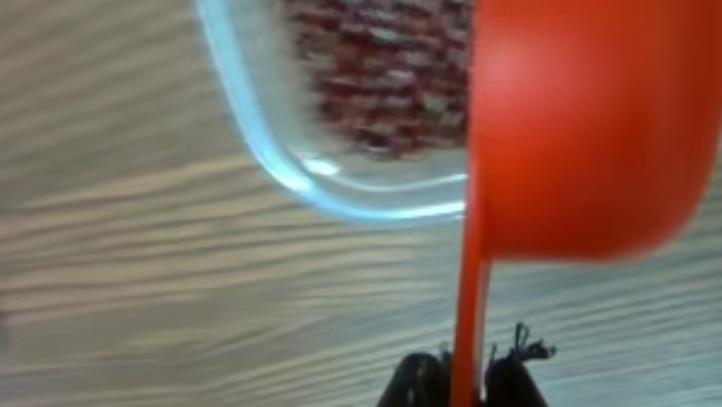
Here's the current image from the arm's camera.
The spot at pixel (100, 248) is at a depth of 34.8 cm.
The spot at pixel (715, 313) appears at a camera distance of 27.9 cm.
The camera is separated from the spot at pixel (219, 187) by 32.2 cm.
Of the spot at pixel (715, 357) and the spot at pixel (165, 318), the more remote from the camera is the spot at pixel (165, 318).
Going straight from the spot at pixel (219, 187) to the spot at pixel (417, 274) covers 8.5 cm.
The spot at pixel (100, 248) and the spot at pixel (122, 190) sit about 2.9 cm from each other.
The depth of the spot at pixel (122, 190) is 33.6 cm.
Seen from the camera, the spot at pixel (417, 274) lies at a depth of 30.9 cm.
